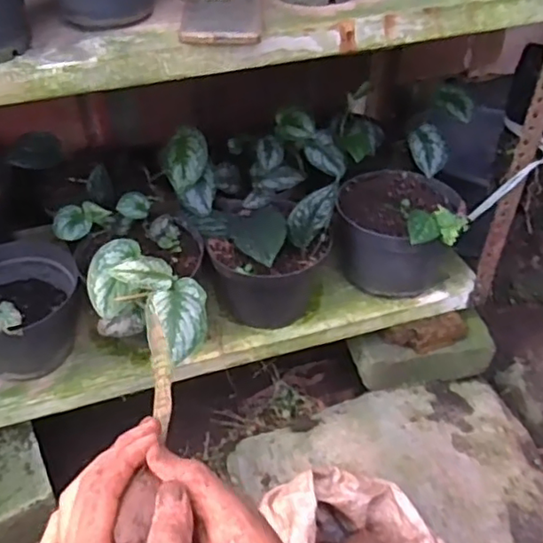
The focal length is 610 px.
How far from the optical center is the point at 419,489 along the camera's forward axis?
890 millimetres

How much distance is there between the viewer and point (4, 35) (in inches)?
19.86

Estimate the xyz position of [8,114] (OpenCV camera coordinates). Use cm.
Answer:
(-42.0, -25.1, 92.7)

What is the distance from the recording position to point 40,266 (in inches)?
33.27

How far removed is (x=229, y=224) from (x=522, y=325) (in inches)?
27.75

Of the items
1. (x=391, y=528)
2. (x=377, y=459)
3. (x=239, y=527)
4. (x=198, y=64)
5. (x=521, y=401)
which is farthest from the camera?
(x=521, y=401)

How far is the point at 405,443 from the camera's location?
0.937 m

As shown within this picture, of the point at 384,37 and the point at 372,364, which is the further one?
the point at 372,364

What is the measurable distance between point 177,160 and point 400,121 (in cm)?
77.2

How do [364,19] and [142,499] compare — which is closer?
[142,499]

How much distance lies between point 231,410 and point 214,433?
49mm

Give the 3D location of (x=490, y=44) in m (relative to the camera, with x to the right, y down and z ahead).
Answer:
(0.434, -0.455, 1.238)

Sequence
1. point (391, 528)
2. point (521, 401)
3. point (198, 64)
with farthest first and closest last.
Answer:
point (521, 401)
point (391, 528)
point (198, 64)

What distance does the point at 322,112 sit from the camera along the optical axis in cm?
112.9

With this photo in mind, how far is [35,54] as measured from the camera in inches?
21.23

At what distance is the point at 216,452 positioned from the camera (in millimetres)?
925

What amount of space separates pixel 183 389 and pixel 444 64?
0.844 metres

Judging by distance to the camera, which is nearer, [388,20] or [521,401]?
[388,20]

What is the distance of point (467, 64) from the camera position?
1266 mm

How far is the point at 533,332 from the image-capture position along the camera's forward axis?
127.0 centimetres

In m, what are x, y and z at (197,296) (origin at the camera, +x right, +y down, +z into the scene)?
(-0.081, 0.027, 0.661)

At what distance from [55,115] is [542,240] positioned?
973mm

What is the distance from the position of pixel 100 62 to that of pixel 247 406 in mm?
711
